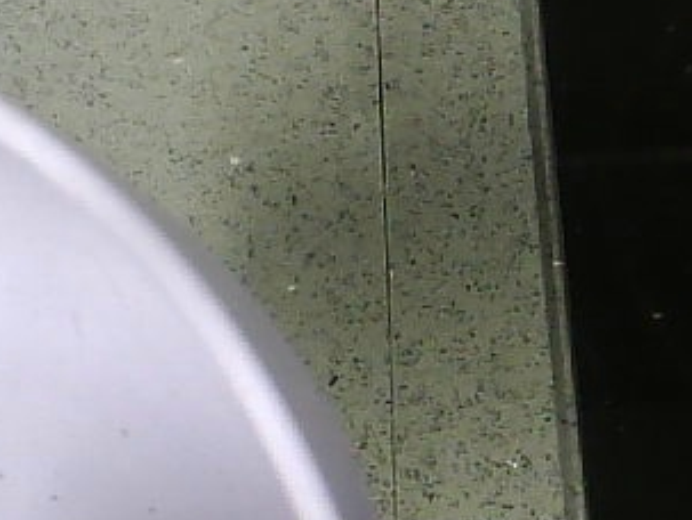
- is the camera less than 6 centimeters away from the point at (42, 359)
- No
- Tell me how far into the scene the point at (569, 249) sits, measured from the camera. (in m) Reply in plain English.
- The depth of the point at (569, 249) is 0.391 meters.
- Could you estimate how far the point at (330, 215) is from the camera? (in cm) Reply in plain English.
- In this image, the depth of the point at (330, 215) is roughly 40.7 centimeters.
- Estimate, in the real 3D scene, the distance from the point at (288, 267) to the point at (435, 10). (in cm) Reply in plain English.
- A straight line from the point at (288, 267) to the point at (435, 10) would be 12.1 centimeters long.
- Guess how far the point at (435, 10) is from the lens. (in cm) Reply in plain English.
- The distance between the lens and the point at (435, 10) is 44.2 centimeters.
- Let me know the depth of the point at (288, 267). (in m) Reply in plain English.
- The point at (288, 267) lies at roughly 0.399 meters from the camera.
